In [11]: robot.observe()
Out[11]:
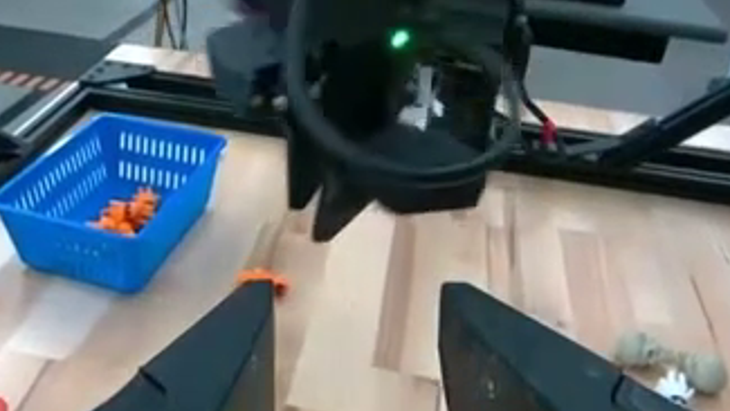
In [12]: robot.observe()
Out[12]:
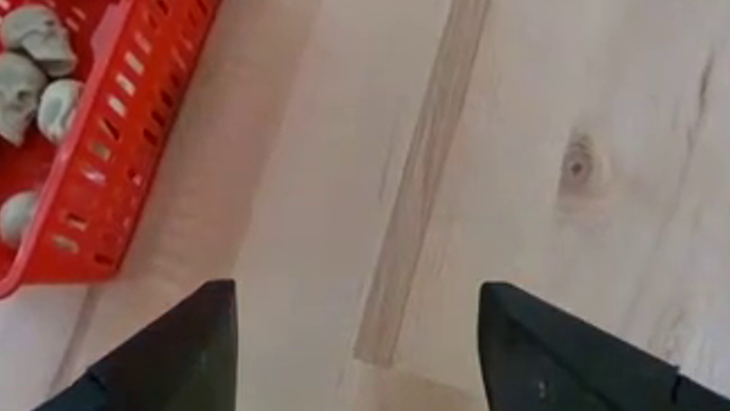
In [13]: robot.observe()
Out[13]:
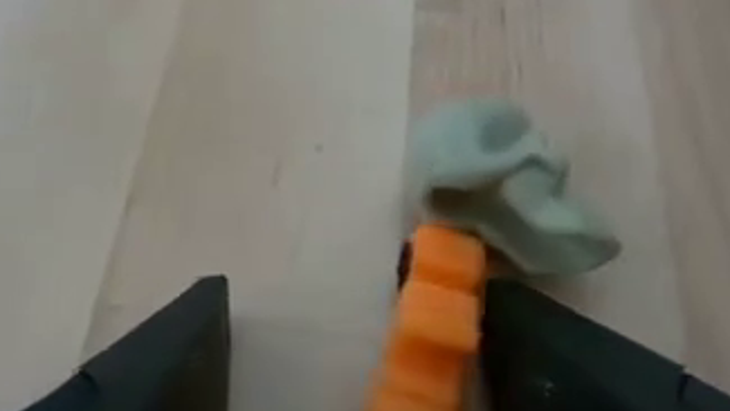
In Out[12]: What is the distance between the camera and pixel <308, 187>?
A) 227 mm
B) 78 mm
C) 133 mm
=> A
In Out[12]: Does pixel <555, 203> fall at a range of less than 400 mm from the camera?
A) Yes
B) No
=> A
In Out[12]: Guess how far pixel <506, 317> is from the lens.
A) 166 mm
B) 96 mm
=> B
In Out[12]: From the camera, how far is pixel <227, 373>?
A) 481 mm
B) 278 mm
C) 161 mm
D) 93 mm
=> D
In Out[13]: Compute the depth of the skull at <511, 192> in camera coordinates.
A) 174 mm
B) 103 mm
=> B
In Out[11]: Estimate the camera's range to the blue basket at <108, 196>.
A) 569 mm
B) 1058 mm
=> A
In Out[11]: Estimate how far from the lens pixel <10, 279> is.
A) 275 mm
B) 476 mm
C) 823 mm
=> B
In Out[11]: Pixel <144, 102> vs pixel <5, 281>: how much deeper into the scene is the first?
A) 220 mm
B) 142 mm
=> A
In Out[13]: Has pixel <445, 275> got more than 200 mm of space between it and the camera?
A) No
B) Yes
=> A
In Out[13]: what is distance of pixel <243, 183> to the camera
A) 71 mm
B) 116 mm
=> B
